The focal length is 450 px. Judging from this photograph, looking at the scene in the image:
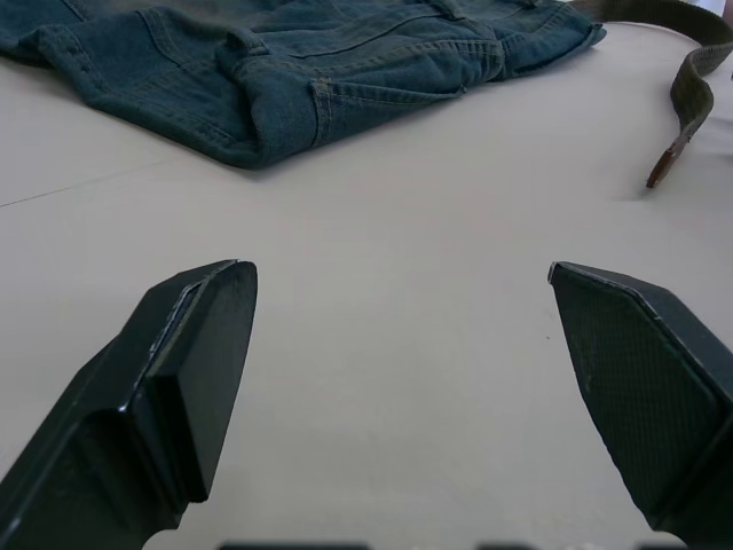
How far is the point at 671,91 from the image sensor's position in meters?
0.388

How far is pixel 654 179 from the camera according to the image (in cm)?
26.1

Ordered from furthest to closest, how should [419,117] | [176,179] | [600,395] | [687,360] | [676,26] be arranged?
[676,26], [419,117], [176,179], [600,395], [687,360]

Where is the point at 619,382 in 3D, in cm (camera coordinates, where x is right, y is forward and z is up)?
(4.3, 7.4, -1.8)

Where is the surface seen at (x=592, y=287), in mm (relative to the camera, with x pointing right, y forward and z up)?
(43, 83, -3)

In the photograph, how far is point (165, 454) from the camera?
0.062 metres

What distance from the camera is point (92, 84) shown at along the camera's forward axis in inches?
11.40

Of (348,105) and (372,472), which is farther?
(348,105)

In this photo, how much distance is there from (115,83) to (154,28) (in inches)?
2.39

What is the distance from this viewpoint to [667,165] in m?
0.262

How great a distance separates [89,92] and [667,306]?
33.7cm

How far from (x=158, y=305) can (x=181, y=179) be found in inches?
7.50

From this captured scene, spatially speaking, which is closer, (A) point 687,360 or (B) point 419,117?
(A) point 687,360

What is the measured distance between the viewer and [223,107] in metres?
0.281

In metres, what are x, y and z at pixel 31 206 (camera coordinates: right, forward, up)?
(-0.158, 0.210, 0.031)

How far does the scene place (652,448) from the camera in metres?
0.066

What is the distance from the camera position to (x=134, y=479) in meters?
0.060

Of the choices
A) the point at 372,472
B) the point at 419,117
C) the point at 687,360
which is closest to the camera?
the point at 687,360

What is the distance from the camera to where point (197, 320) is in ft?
0.218

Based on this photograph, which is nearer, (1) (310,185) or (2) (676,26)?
(1) (310,185)

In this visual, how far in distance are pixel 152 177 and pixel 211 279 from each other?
0.192 meters

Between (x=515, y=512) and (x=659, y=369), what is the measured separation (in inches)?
2.85

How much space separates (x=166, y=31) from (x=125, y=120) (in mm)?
97
